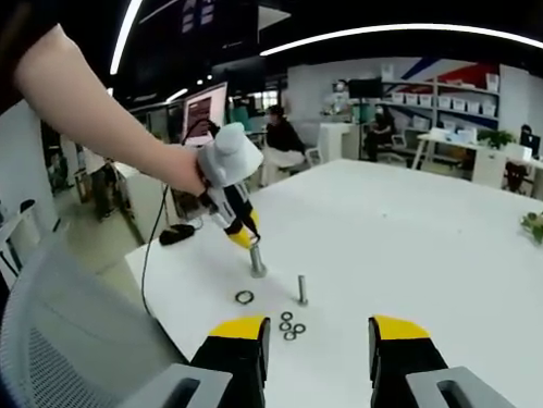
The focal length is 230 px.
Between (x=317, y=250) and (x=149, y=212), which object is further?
(x=149, y=212)

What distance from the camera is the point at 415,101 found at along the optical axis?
392.9 cm

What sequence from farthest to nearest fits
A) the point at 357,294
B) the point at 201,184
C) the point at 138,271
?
1. the point at 138,271
2. the point at 357,294
3. the point at 201,184

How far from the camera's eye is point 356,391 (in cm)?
19.0

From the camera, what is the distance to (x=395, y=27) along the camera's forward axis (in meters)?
2.659

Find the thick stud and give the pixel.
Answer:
[257, 260]

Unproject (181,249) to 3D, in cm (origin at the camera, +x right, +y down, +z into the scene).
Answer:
(-23.4, 11.2, 55.0)

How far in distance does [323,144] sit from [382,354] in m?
3.422

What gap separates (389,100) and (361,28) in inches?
76.00

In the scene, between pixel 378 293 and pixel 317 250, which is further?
pixel 317 250

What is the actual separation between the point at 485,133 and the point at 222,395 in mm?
3520

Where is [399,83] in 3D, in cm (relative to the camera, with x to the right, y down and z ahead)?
(273.5, -279.2, 406.4)

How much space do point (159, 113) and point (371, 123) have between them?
483.6cm

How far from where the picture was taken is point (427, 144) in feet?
12.371

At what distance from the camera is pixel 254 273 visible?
1.381 feet

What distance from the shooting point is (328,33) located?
3450 mm

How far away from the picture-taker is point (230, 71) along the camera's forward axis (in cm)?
168.0

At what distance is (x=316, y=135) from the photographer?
111.42 inches
